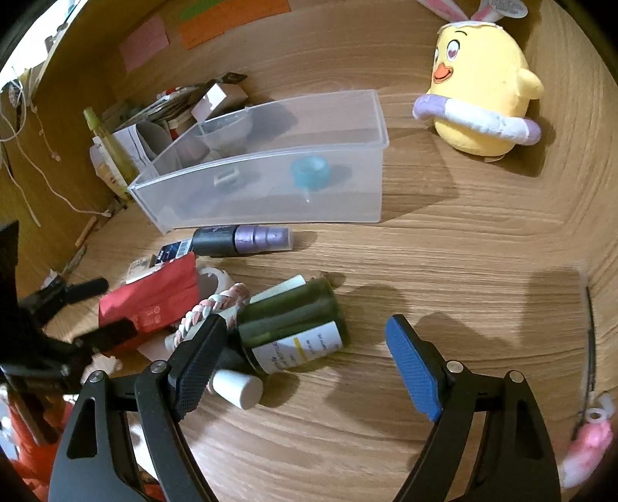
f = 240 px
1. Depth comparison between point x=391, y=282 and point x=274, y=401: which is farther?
point x=391, y=282
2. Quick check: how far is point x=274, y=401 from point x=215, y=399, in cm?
4.1 cm
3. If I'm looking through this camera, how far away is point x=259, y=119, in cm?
27.7 cm
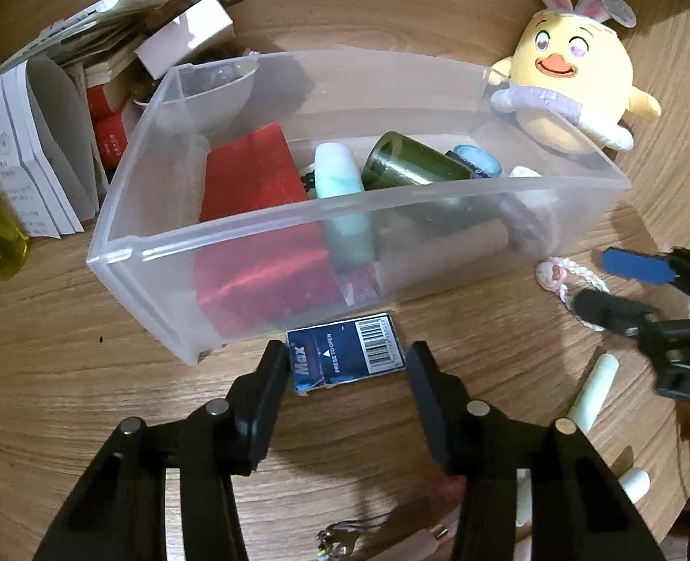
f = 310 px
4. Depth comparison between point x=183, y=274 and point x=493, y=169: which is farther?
point x=493, y=169
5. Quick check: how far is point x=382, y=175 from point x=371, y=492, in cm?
14.4 cm
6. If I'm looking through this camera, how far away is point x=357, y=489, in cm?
9.9 cm
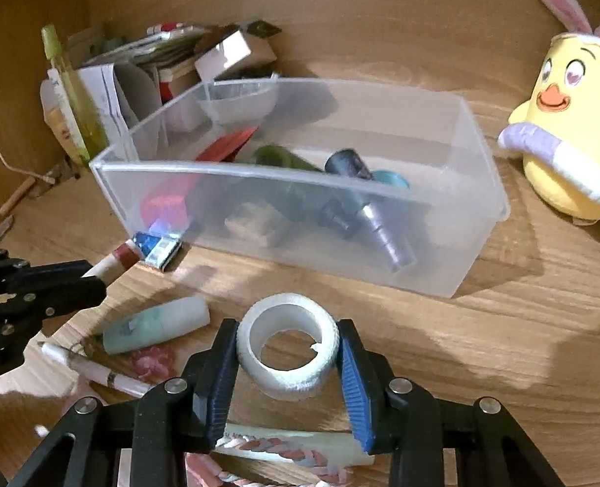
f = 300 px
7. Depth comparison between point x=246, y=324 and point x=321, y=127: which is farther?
point x=321, y=127
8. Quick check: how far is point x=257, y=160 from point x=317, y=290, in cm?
10.3 cm
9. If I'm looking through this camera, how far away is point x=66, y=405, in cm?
12.6 cm
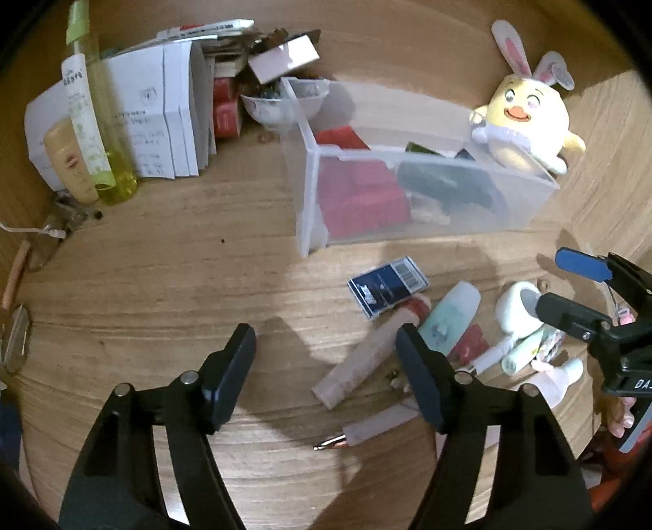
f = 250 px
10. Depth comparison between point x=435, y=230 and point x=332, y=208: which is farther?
point x=435, y=230
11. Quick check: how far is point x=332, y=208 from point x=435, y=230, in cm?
9.5 cm
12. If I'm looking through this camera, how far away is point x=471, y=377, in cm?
6.9 cm
